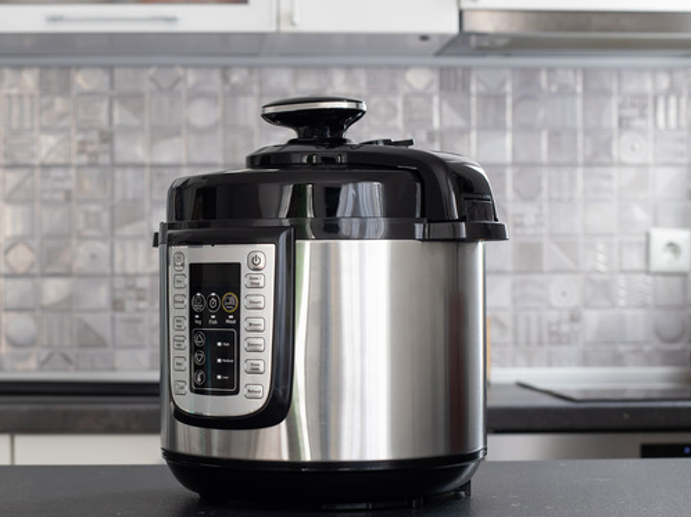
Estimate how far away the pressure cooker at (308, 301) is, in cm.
81.4
